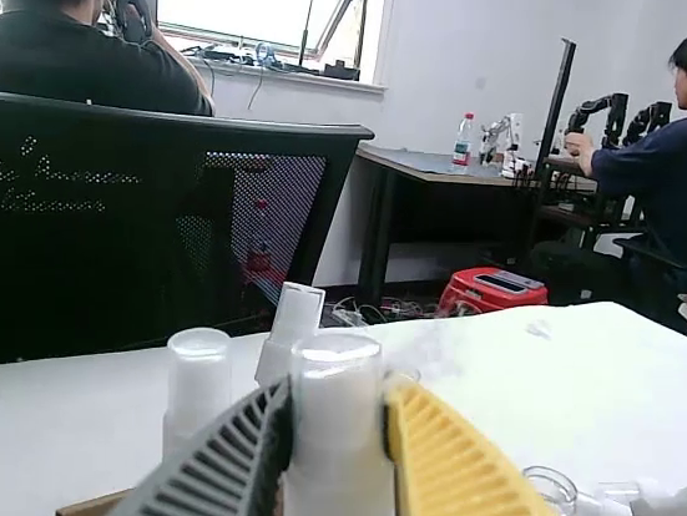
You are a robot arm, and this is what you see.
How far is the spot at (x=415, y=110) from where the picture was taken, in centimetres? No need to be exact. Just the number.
230
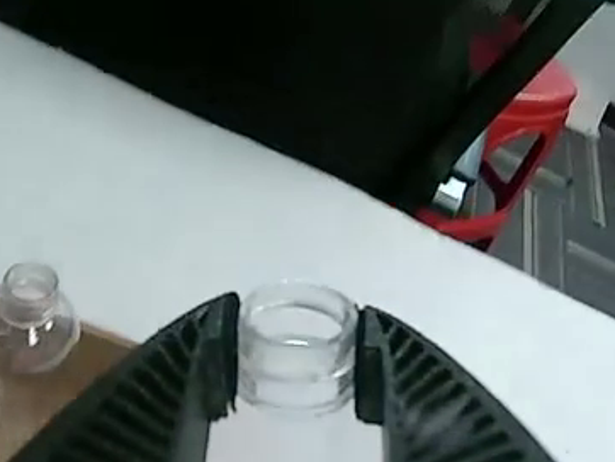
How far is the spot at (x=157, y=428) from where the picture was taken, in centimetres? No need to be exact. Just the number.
10
